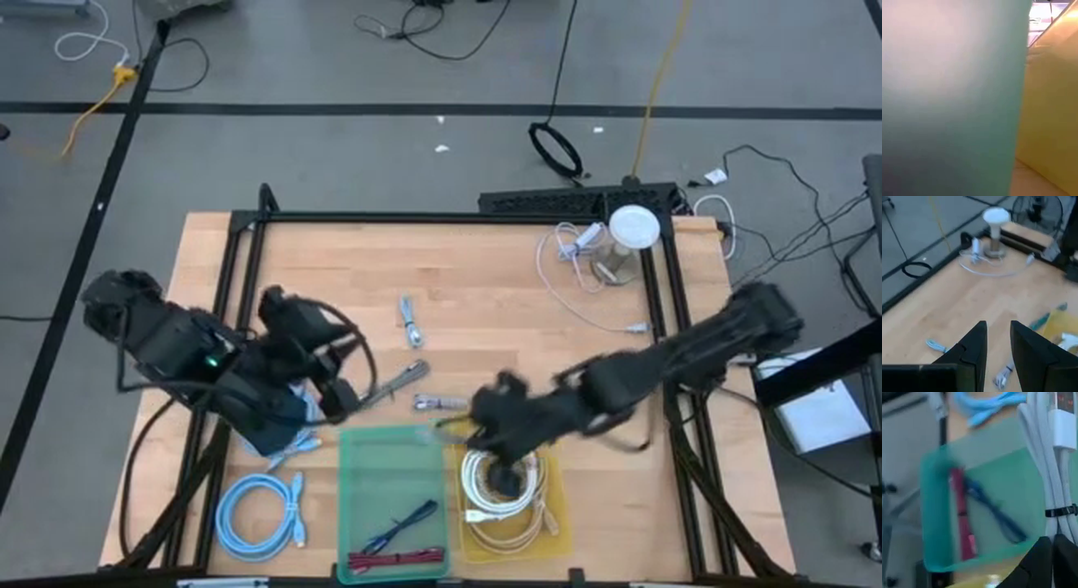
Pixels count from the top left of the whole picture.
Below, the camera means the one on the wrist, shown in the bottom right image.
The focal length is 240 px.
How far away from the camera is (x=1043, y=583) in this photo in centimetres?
5.9

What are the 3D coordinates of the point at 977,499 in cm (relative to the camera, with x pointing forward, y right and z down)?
(39.0, -0.2, 1.6)

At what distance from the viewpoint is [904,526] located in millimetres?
1488

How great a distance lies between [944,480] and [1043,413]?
323 mm

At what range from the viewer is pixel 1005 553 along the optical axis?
278 millimetres

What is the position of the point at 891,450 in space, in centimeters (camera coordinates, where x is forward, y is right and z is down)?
(194.8, -64.0, -29.2)

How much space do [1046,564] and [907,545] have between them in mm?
1535

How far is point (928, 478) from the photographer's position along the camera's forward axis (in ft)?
1.27

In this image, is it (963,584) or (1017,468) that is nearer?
(963,584)

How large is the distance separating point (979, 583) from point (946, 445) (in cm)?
20.9

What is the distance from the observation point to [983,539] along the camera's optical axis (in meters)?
0.36

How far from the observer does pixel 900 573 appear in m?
1.45

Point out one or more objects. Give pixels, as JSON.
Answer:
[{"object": "bundled white cable", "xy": [1057, 467]}]

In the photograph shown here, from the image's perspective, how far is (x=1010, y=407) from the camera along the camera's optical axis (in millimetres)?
428

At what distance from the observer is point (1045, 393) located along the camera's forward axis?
0.367ft

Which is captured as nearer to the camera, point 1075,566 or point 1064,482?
point 1075,566

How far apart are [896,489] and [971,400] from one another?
1421 mm

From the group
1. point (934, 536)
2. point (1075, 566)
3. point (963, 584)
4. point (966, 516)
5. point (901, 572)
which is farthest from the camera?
point (901, 572)
